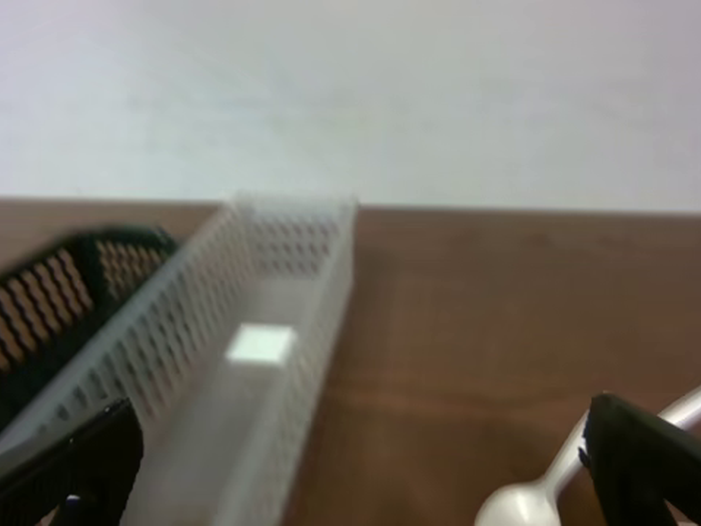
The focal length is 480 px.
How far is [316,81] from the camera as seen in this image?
0.56 meters

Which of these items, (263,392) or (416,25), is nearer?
(263,392)

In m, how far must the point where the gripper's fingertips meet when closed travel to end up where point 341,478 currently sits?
0.22

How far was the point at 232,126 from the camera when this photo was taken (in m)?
0.61

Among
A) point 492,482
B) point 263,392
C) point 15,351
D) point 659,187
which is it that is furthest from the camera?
point 659,187

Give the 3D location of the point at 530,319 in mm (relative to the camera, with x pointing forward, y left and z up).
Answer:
(414, -158, -49)

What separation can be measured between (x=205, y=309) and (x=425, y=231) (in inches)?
10.96

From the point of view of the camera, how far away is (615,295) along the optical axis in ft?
1.43

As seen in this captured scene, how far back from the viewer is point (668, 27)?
473 mm

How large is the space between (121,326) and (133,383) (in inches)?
1.55

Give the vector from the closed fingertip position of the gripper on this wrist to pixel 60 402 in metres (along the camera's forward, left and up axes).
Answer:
(0.174, 0.165, -0.045)

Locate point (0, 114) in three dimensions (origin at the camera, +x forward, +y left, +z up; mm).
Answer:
(667, 496, 210)

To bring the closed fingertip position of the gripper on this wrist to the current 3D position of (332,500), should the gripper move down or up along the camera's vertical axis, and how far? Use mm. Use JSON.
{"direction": "down", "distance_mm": 107}

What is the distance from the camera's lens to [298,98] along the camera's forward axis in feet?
1.89

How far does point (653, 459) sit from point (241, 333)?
371 mm

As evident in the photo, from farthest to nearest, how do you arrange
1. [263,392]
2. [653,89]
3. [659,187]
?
[659,187] → [653,89] → [263,392]

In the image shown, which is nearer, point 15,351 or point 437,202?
point 15,351

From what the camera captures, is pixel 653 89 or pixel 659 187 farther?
pixel 659 187

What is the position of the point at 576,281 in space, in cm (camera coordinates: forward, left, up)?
(45.8, -21.9, -1.8)

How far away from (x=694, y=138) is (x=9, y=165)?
919mm

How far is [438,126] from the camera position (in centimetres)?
56.5

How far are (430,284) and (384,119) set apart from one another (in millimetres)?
223

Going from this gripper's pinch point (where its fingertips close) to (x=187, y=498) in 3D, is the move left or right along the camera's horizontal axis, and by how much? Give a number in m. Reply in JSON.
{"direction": "left", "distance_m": 0.099}

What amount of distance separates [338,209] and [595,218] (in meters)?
0.34

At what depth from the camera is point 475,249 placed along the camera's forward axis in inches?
20.56

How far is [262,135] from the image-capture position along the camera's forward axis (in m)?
0.61

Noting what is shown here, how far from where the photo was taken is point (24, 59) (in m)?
0.62
